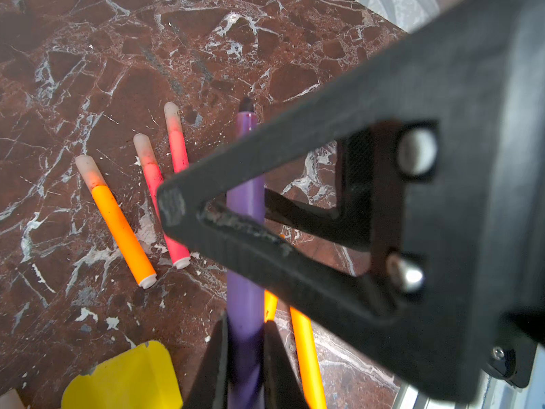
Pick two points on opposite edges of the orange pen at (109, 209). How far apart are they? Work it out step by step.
Actual size ≈ 13.6 cm
Endpoints: (80, 155), (150, 286)
Size in pixels = sqrt((150 - 80)^2 + (286 - 155)^2) = 149 px
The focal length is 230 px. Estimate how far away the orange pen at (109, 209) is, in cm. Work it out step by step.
Depth = focal length * actual size / size in pixels = 230 * 13.6 / 149 = 21.0 cm
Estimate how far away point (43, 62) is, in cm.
26.9
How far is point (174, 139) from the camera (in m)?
0.236
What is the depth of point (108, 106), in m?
0.258
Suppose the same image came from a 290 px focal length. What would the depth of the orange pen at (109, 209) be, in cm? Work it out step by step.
Depth = focal length * actual size / size in pixels = 290 * 13.6 / 149 = 26.5 cm
